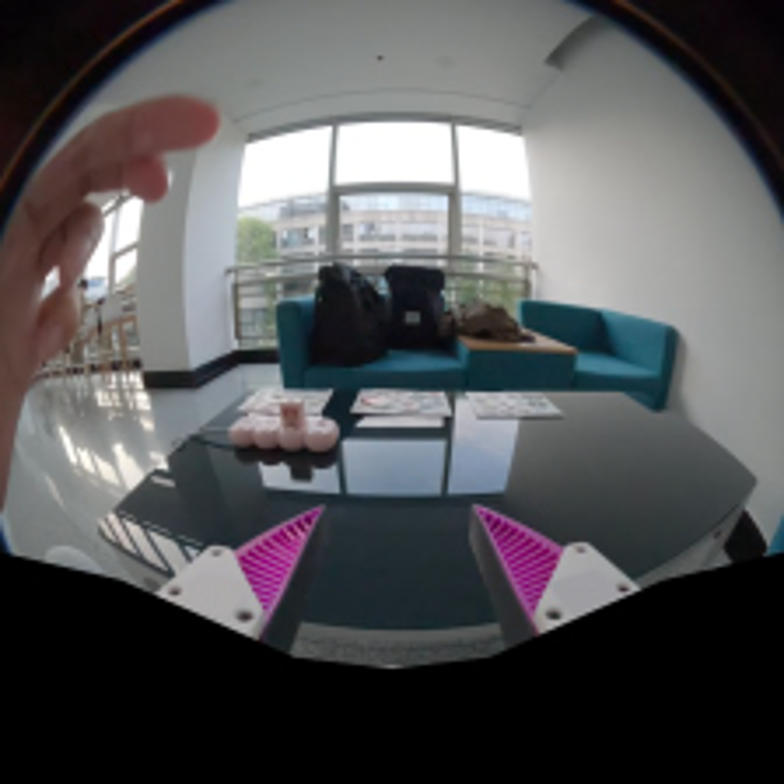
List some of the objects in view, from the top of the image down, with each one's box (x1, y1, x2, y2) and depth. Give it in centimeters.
1. black backpack: [312, 262, 388, 368]; 108.3 cm
2. black backpack: [385, 266, 444, 350]; 143.7 cm
3. teal sofa: [276, 298, 466, 388]; 109.9 cm
4. teal sofa: [518, 301, 679, 410]; 141.8 cm
5. brown bag: [455, 301, 536, 343]; 114.8 cm
6. wooden side table: [455, 329, 578, 392]; 106.1 cm

